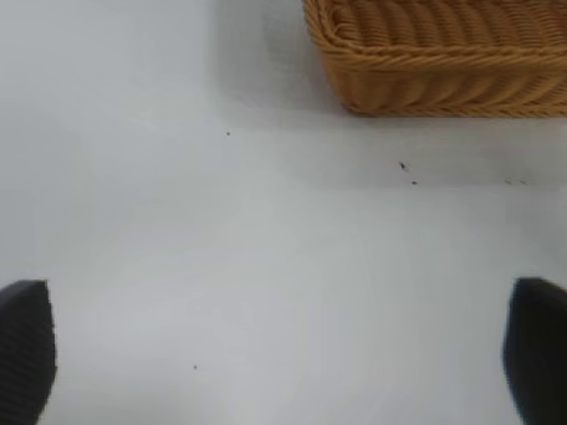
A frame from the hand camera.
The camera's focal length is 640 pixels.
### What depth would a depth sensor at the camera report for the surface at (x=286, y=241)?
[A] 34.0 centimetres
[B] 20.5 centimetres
A

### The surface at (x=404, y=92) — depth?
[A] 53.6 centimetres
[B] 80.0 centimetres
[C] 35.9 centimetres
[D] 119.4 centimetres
C

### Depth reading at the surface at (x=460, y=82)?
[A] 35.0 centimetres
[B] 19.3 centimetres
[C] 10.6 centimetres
A

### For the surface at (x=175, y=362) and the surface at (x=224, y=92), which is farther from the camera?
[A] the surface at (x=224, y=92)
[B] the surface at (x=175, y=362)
A

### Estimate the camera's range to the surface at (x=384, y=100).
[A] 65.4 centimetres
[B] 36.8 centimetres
B

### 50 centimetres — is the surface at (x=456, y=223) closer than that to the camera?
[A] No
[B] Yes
B

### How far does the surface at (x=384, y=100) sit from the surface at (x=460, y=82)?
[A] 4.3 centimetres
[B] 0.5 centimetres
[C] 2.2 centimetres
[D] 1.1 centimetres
A

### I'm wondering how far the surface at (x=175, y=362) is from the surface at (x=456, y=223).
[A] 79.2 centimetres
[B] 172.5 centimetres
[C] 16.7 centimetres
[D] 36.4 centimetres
C

